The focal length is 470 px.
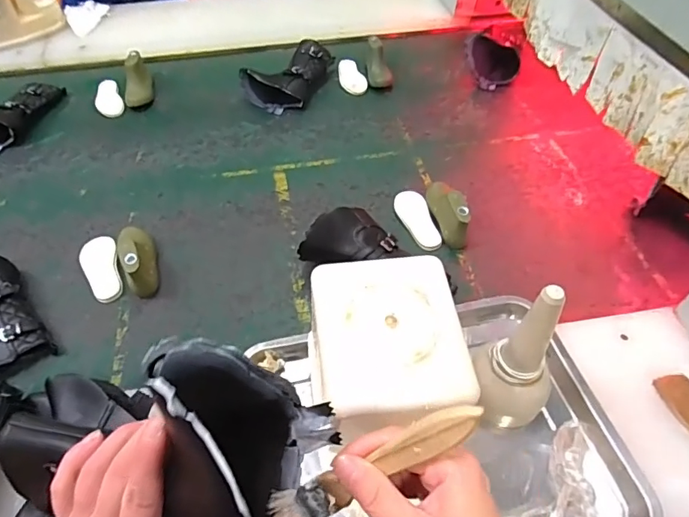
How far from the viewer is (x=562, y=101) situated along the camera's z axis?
101.1 centimetres

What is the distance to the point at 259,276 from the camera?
72.6cm

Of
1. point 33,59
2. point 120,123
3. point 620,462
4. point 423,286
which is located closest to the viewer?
point 423,286

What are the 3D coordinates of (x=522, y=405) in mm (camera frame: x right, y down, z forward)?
(188, 156, 511)

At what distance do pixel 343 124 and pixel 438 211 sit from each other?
0.321m

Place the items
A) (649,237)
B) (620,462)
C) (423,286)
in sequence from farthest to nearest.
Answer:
(649,237)
(620,462)
(423,286)

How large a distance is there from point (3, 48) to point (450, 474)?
132.3 cm

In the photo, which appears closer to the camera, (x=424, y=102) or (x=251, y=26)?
(x=424, y=102)

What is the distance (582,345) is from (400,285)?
306 mm

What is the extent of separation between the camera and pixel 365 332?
1.371 ft

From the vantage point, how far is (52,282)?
2.302 feet

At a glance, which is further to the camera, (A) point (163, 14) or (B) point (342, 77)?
(A) point (163, 14)

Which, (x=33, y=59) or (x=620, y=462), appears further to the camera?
(x=33, y=59)

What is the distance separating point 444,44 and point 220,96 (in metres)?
0.556

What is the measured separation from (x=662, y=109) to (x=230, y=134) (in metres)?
0.715

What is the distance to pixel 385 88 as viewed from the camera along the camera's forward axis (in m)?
1.055

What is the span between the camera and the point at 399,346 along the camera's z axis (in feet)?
1.348

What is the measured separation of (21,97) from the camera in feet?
3.124

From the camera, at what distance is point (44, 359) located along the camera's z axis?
2.069 feet

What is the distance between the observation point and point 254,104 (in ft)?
3.293

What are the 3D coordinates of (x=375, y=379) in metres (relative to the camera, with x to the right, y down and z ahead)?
(0.026, 0.100, 0.394)

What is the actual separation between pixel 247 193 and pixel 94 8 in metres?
0.766

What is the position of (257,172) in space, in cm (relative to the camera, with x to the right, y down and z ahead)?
(-16.3, -16.1, 87.8)
